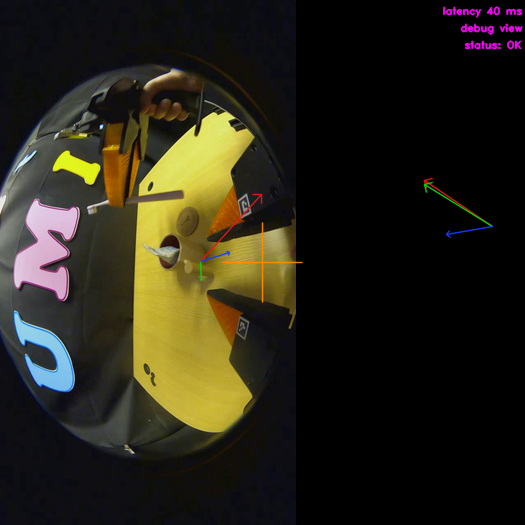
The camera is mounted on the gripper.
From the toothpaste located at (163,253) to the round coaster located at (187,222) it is 179 mm.
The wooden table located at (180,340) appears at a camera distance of 307 mm.
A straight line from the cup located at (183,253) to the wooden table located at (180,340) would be 241 mm long.
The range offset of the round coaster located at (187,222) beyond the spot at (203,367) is 130 mm.
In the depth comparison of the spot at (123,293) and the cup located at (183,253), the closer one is the cup located at (183,253).
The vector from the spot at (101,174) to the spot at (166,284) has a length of 603 mm.
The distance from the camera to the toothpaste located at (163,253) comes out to 232 mm.
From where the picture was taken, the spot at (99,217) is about 482 mm away.
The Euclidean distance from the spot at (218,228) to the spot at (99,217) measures 512 mm.
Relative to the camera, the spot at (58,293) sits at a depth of 323 mm.
